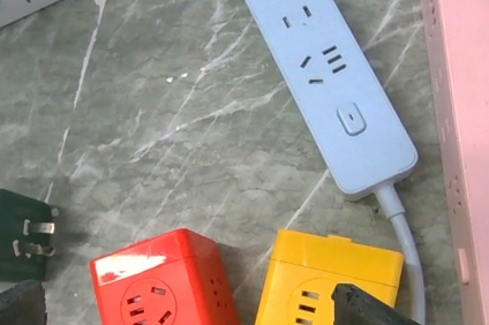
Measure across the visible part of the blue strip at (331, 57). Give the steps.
Real span ~ 4.3 cm
Edge pixels: (286, 81), (357, 45)
Span in pixels = sqrt((357 - 286)**2 + (81 - 45)**2) = 80 px
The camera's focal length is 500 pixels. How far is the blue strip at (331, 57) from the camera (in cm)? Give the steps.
Distance = focal length * real span / span in pixels = 500 * 4.3 / 80 = 26.9 cm
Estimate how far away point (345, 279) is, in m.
0.227
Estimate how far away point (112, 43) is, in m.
0.357
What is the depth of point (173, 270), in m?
0.252
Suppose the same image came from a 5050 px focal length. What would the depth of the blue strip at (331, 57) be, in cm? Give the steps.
Distance = focal length * real span / span in pixels = 5050 * 4.3 / 80 = 271.4 cm
